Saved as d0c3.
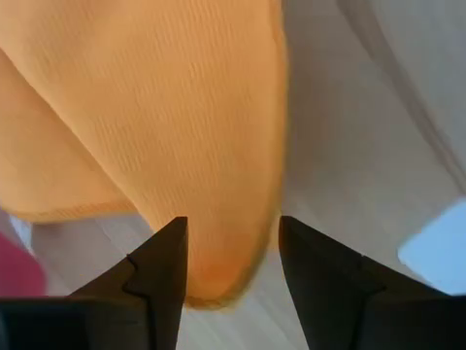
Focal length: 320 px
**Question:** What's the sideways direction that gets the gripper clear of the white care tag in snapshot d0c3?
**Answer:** left

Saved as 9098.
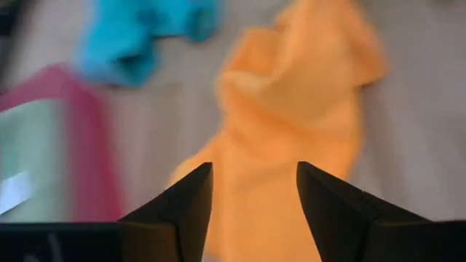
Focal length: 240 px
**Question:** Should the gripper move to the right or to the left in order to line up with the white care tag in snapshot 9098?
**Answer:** left

